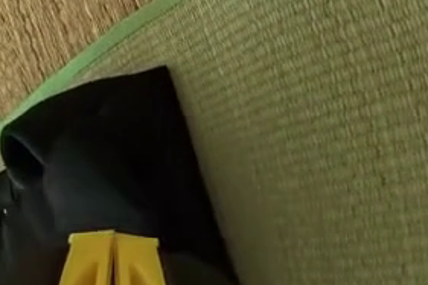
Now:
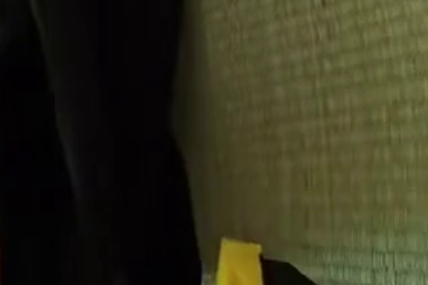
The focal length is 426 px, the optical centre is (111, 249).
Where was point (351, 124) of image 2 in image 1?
out of view
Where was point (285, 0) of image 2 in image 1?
out of view
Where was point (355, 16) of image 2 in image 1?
out of view
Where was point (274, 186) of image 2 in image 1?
out of view
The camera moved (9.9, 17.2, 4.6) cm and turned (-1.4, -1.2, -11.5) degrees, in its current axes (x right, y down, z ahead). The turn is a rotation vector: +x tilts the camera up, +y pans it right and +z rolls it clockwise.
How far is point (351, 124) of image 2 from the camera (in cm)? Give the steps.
In image 1: out of view, so can't triangulate
Depth by eye ≈ 13.7 cm
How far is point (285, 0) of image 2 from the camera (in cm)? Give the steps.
In image 1: out of view, so can't triangulate
Depth by eye ≈ 14.7 cm
